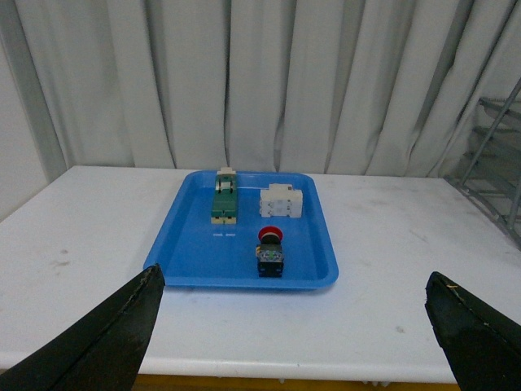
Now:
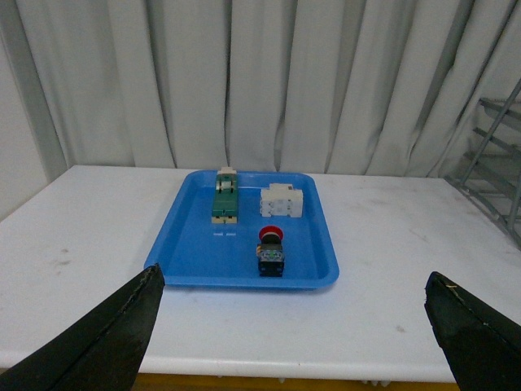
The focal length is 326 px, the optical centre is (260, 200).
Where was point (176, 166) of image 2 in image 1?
[175, 167]
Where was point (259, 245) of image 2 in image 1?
[258, 246]
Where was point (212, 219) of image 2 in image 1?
[212, 219]
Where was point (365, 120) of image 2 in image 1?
[365, 121]
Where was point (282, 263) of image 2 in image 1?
[281, 264]
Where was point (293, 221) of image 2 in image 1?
[292, 222]
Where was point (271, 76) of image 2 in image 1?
[270, 77]
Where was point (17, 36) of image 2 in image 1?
[16, 37]
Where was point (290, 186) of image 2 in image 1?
[289, 187]
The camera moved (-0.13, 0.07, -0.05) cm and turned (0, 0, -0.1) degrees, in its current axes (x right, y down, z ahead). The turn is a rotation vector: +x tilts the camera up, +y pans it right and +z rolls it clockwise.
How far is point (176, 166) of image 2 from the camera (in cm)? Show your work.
Same point in image 1: (175, 167)
Lens distortion: small
Without the rotation = (175, 167) rotated by (0, 0, 0.1) degrees = (175, 167)
Shift in x = 175 - 176 = -1 px, too small to triangulate
Depth by eye ~ 75.5 cm
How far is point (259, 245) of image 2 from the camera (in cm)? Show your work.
Same point in image 1: (258, 246)
Lens distortion: small
Without the rotation = (258, 246) rotated by (0, 0, 0.1) degrees = (258, 246)
Shift in x = 258 - 259 = -1 px, too small to triangulate
Depth by eye ~ 47.9 cm
